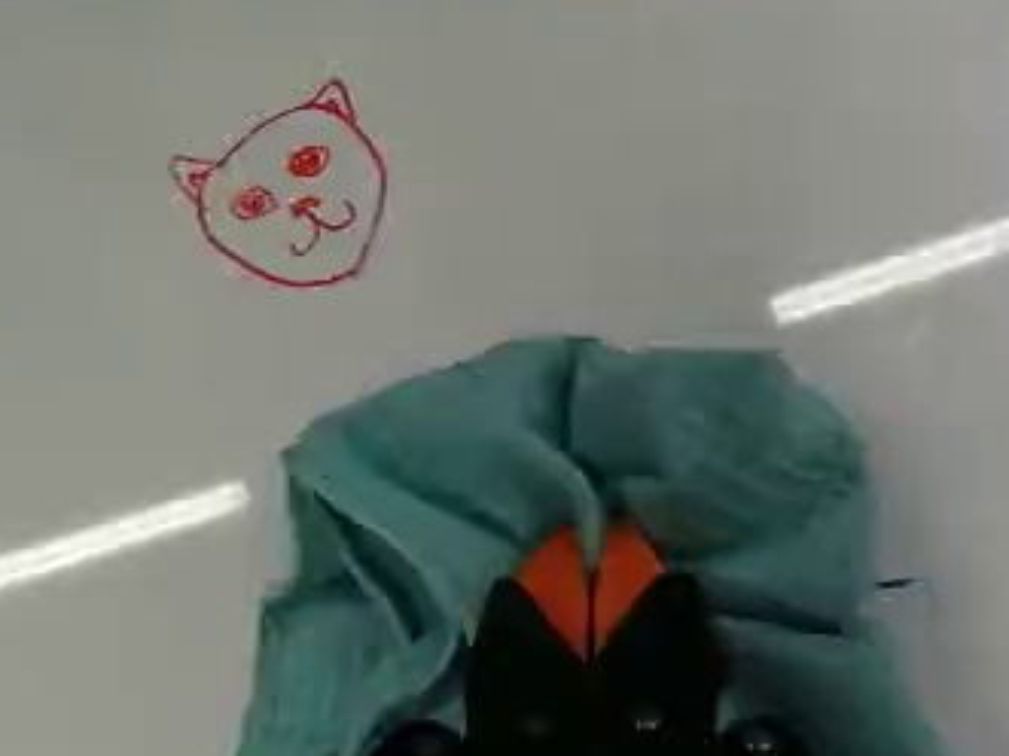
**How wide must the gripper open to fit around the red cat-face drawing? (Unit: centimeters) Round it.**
Around 7 centimeters

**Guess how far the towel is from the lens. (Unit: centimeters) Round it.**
Around 19 centimeters

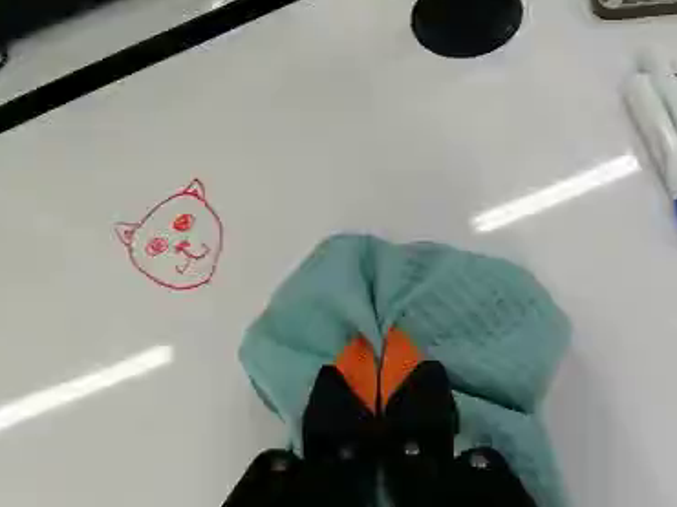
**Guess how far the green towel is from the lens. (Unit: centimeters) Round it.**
Around 19 centimeters

